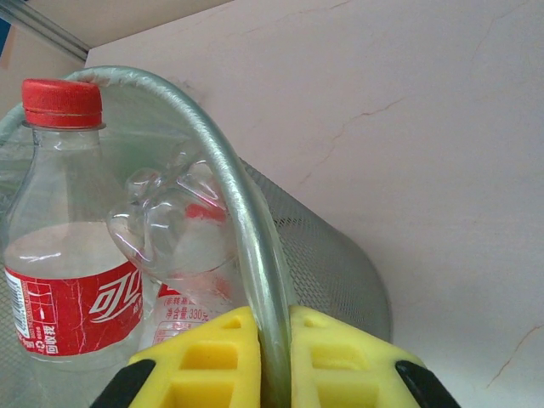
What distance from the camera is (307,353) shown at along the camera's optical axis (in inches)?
2.61

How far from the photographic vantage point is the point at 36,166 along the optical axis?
0.147 metres

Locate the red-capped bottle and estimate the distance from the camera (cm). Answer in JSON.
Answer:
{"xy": [64, 254], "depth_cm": 15.1}

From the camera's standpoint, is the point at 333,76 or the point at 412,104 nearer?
the point at 412,104

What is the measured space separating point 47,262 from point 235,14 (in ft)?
1.689

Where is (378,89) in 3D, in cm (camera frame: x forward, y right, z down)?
(38.4, 12.5, -13.2)

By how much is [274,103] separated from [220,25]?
0.670 feet

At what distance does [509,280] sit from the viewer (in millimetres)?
283

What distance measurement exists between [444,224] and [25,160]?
344 millimetres

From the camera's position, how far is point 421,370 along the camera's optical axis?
0.060m

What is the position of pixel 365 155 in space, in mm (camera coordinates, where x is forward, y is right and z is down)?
(373, 106, -54)

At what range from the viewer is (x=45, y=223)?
0.151 meters

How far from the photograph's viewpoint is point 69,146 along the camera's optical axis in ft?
0.476

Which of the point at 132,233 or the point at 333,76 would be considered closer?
the point at 132,233

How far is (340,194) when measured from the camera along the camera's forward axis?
37.7cm

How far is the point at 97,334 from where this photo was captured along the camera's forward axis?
0.542 feet

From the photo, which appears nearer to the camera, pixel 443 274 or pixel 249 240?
pixel 249 240

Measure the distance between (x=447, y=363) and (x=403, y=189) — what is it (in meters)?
0.166
